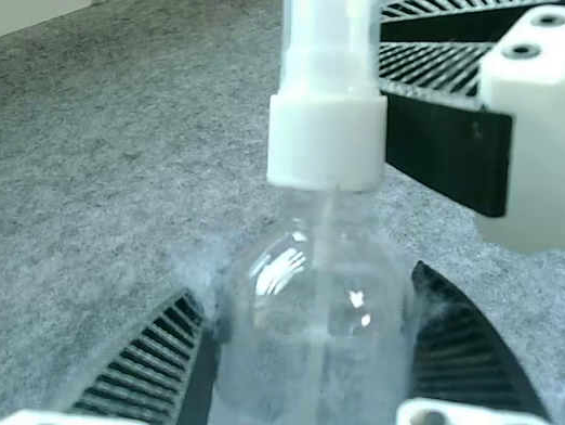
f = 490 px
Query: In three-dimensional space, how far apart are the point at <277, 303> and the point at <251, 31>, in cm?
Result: 35.4 cm
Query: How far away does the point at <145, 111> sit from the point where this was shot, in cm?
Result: 33.2 cm
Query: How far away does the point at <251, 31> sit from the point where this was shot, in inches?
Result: 16.0 in
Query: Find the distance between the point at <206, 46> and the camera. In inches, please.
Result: 15.4 in
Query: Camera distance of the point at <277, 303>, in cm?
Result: 9.6 cm
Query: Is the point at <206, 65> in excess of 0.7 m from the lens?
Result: no
